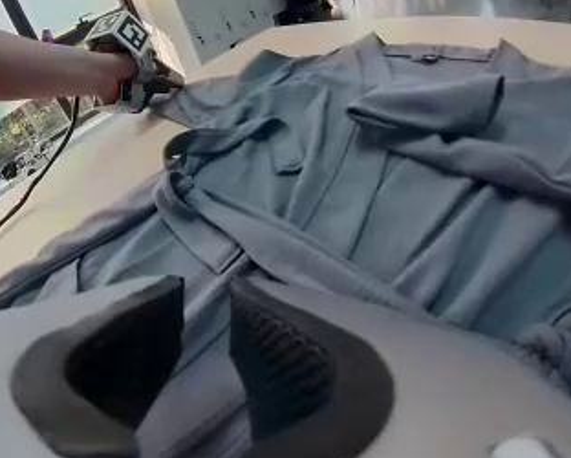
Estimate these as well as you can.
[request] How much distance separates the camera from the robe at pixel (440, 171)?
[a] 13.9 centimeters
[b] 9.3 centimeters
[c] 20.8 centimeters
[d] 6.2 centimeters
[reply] [c]
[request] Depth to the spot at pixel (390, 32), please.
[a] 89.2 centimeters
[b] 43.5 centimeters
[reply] [b]
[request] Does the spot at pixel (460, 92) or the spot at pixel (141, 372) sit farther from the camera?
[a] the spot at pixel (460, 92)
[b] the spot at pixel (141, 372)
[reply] [a]
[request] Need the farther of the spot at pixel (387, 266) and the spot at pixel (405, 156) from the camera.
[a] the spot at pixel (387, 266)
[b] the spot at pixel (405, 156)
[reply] [b]
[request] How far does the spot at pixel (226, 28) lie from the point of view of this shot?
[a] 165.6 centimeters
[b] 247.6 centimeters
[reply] [a]
